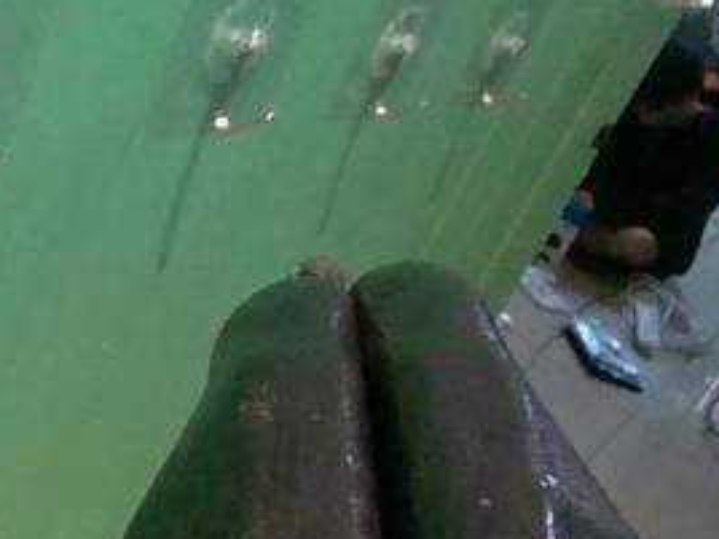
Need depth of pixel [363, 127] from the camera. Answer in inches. 15.4 inches
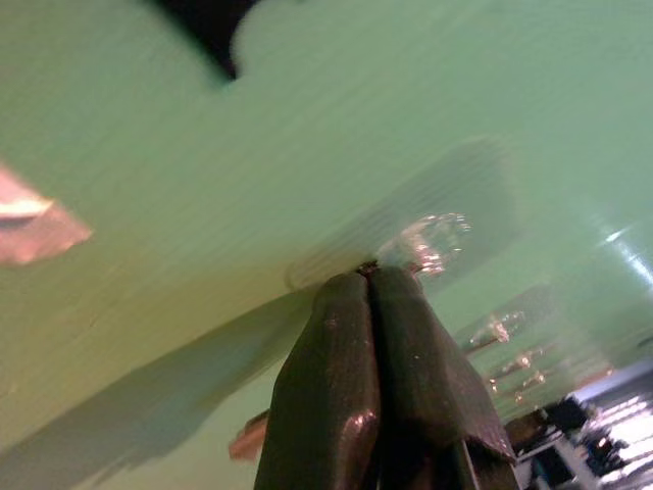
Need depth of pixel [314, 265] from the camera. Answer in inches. 3.8 inches
